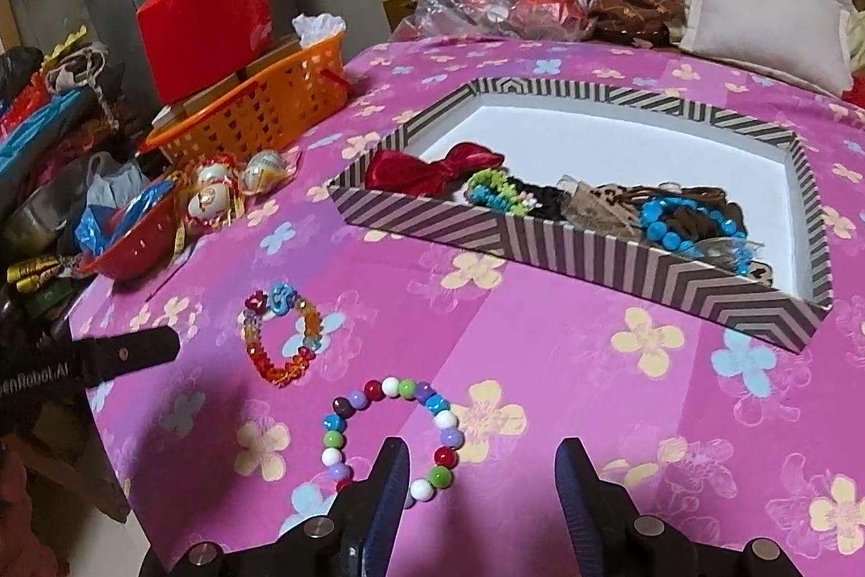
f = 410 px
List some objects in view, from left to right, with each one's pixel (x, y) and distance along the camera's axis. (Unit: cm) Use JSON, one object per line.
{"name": "orange plastic basket", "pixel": [271, 109], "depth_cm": 41.4}
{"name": "colorful beaded bracelet", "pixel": [282, 297], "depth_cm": 24.8}
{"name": "clear plastic bag", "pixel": [310, 31], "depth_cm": 40.6}
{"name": "red hair bow", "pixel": [388, 170], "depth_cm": 27.1}
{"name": "colorful beaded bracelet", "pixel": [440, 477], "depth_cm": 16.0}
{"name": "colorful beaded bracelet", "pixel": [494, 189], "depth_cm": 25.9}
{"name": "blue beaded bracelet", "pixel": [656, 231], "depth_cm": 18.4}
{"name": "clear plastic bag", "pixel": [735, 255], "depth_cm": 17.6}
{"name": "striped cardboard box", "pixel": [784, 320], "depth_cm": 15.3}

